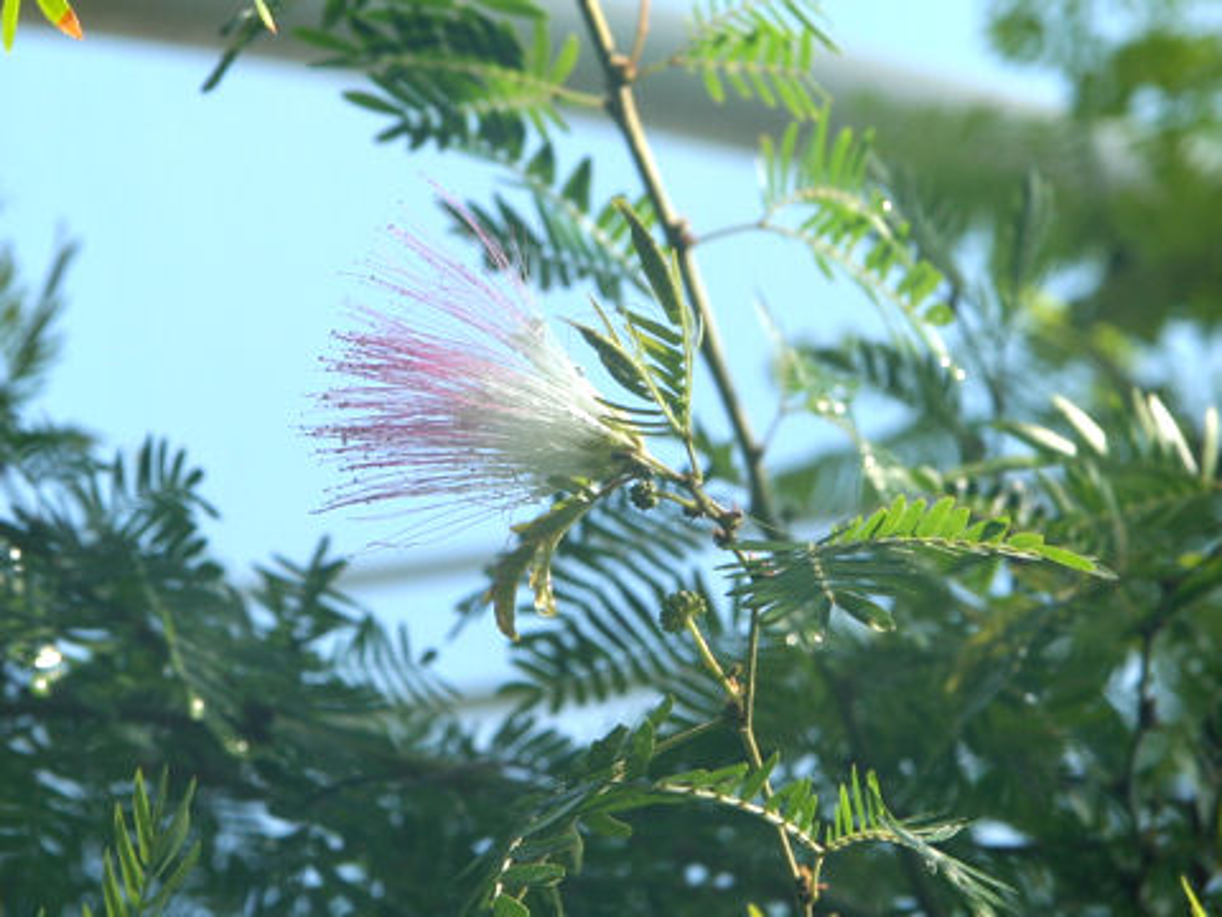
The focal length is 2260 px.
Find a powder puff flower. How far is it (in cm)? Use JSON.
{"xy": [464, 396], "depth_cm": 27.0}
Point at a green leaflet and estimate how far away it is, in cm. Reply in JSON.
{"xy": [884, 561], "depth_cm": 26.4}
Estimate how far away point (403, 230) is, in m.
0.269
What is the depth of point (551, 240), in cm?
35.7
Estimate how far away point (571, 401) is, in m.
0.269
